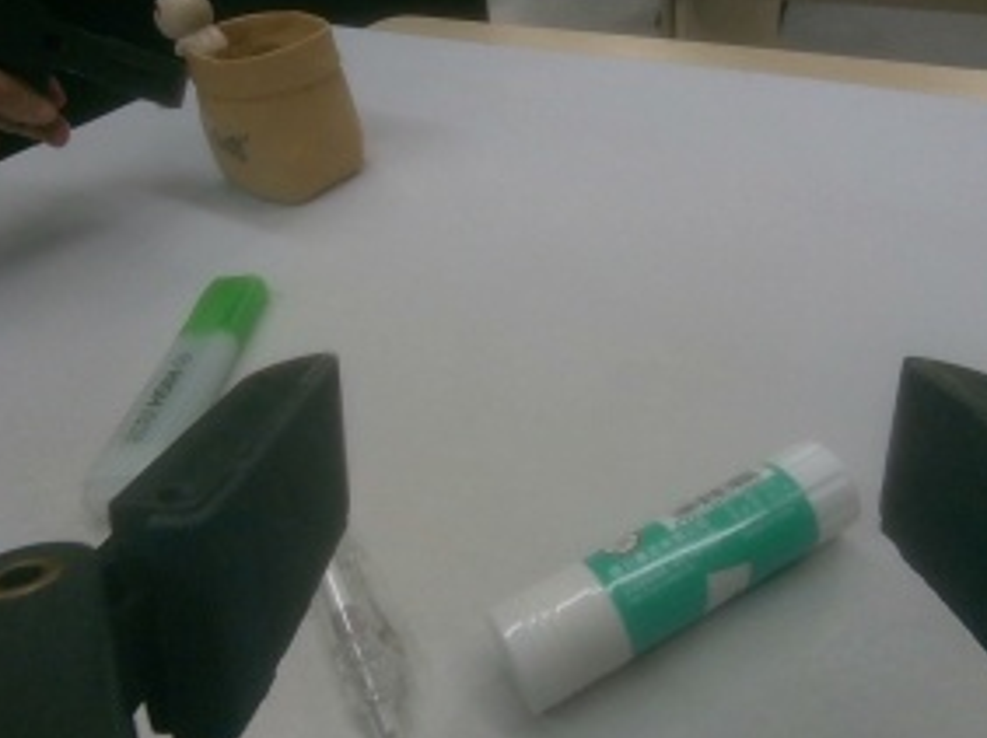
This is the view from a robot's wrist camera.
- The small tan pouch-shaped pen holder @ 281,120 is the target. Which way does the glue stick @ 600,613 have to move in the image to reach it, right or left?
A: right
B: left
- B
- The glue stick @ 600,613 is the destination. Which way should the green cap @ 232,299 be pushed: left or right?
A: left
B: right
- B
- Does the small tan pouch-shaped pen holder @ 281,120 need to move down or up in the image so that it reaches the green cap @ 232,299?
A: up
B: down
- B
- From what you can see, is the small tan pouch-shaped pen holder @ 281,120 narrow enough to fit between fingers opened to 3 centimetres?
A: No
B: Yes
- A
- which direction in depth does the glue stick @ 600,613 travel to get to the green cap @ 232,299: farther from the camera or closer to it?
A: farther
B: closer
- A
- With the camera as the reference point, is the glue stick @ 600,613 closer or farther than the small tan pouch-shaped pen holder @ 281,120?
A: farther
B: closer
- B
